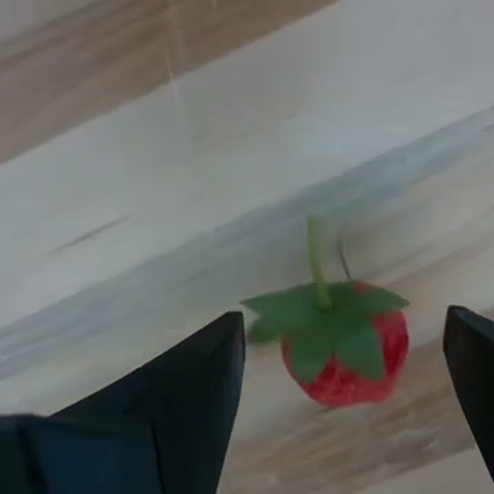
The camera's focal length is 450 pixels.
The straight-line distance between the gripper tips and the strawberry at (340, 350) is 0.6 cm.
